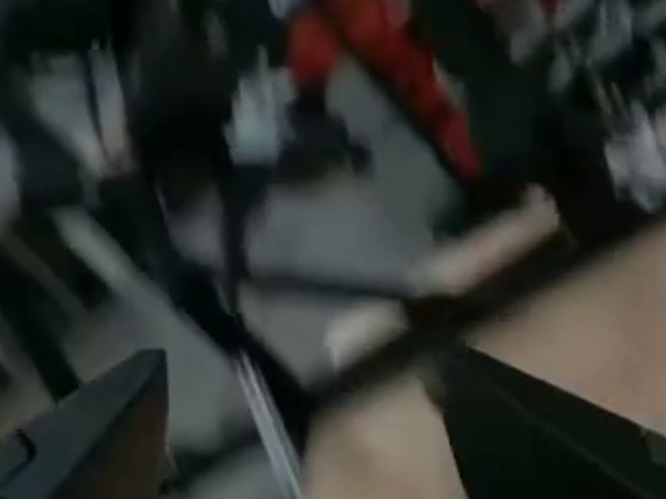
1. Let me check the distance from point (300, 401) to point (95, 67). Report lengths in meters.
0.471 m.
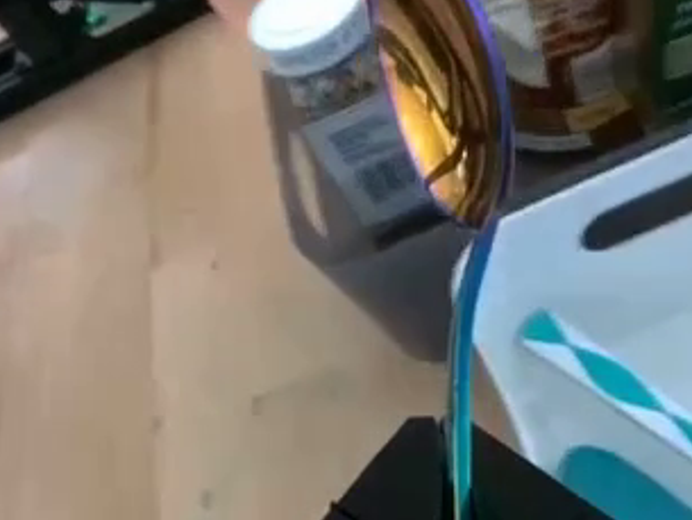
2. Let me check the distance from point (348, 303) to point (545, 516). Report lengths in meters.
0.255 m.
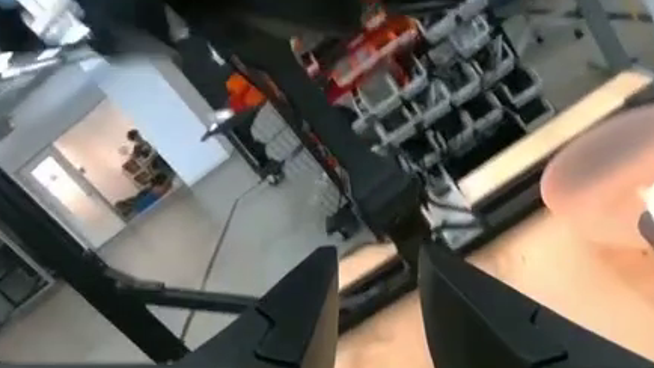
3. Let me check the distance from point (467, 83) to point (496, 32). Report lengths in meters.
0.247 m.
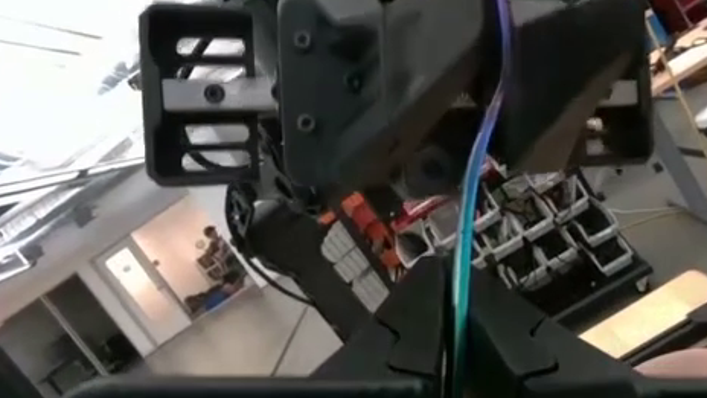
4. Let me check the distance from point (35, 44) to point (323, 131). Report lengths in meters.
4.187 m.
